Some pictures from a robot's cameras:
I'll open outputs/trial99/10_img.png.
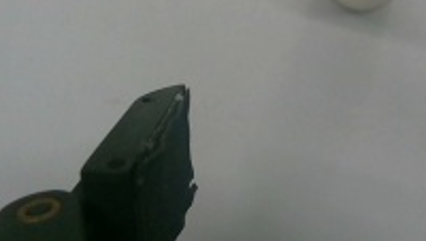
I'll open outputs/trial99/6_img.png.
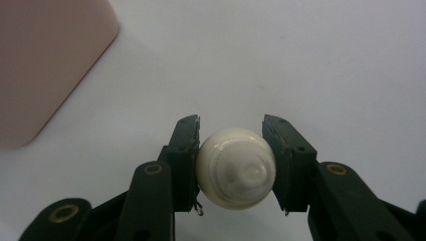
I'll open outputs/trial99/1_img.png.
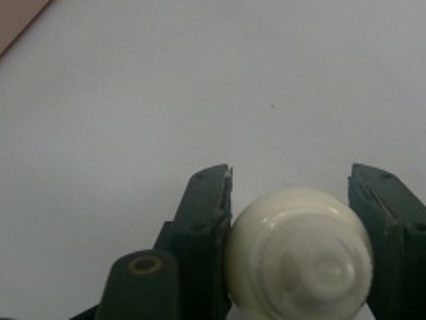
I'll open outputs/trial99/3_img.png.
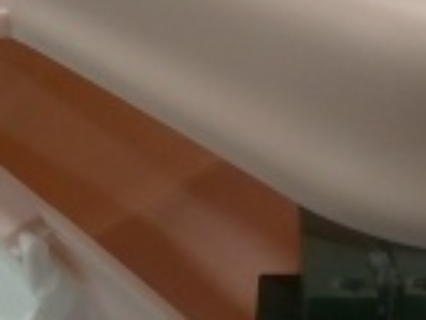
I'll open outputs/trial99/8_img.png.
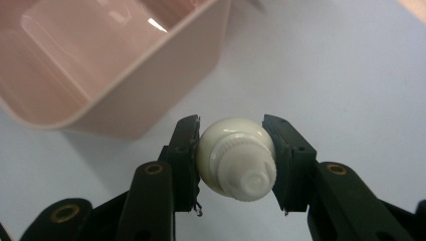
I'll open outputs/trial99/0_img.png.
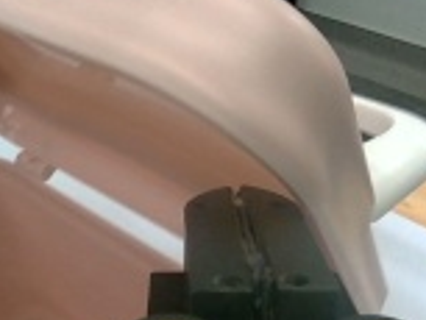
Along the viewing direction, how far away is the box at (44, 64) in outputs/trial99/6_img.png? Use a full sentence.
From where the picture was taken, the box at (44, 64) in outputs/trial99/6_img.png is about 15.4 centimetres away.
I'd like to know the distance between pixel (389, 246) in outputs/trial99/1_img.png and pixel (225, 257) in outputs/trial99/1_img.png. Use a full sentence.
The distance separating pixel (389, 246) in outputs/trial99/1_img.png and pixel (225, 257) in outputs/trial99/1_img.png is roughly 3.2 centimetres.
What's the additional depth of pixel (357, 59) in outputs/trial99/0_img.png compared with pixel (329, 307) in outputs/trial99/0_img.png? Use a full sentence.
From the camera, pixel (357, 59) in outputs/trial99/0_img.png is more distant than pixel (329, 307) in outputs/trial99/0_img.png by 178.8 centimetres.
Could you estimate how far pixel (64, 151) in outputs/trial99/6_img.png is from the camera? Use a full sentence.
Pixel (64, 151) in outputs/trial99/6_img.png has a depth from the camera of 18.1 centimetres.
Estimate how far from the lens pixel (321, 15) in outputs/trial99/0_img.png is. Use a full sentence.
The camera is separated from pixel (321, 15) in outputs/trial99/0_img.png by 194.9 centimetres.
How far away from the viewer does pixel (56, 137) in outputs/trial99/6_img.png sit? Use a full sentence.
Along the camera's viewing axis, pixel (56, 137) in outputs/trial99/6_img.png is 18.3 centimetres out.
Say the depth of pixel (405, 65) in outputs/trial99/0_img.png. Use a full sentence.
The distance from the camera to pixel (405, 65) in outputs/trial99/0_img.png is 182.7 centimetres.
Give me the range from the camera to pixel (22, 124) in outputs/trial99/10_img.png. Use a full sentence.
Pixel (22, 124) in outputs/trial99/10_img.png sits 18.4 centimetres from the camera.
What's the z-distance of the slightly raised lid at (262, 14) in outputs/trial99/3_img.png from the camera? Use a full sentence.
In camera coordinates, the slightly raised lid at (262, 14) in outputs/trial99/3_img.png has a depth of 7.8 centimetres.
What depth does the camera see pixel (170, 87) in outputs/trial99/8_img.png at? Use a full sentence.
Pixel (170, 87) in outputs/trial99/8_img.png lies at roughly 18.4 centimetres from the camera.
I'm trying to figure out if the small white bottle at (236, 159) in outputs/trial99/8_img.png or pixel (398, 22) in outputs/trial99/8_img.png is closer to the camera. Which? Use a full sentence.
Between the small white bottle at (236, 159) in outputs/trial99/8_img.png and pixel (398, 22) in outputs/trial99/8_img.png, the lens is nearest to the small white bottle at (236, 159) in outputs/trial99/8_img.png.
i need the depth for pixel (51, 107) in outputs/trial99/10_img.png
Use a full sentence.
The z-distance from the camera to pixel (51, 107) in outputs/trial99/10_img.png is 18.4 centimetres.
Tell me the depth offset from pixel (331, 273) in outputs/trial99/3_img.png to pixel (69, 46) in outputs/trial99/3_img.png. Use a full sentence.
The extra depth of pixel (69, 46) in outputs/trial99/3_img.png over pixel (331, 273) in outputs/trial99/3_img.png is 3.0 centimetres.
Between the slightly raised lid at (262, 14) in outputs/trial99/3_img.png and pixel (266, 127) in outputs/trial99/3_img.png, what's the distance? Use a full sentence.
Measured point to point, the slightly raised lid at (262, 14) in outputs/trial99/3_img.png and pixel (266, 127) in outputs/trial99/3_img.png are 1.3 centimetres apart.
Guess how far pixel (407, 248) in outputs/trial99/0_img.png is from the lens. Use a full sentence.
Measured from the camera, pixel (407, 248) in outputs/trial99/0_img.png is 41.6 centimetres away.
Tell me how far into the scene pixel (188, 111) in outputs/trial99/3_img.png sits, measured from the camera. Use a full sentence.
The range from the camera to pixel (188, 111) in outputs/trial99/3_img.png is 9.1 centimetres.
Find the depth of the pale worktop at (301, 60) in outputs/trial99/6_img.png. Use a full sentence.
The camera sees the pale worktop at (301, 60) in outputs/trial99/6_img.png at a depth of 19.9 centimetres.
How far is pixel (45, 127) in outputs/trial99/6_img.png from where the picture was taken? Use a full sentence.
Pixel (45, 127) in outputs/trial99/6_img.png lies at roughly 18.5 centimetres from the camera.
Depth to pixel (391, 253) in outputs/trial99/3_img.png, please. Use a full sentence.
The z-distance from the camera to pixel (391, 253) in outputs/trial99/3_img.png is 8.4 centimetres.
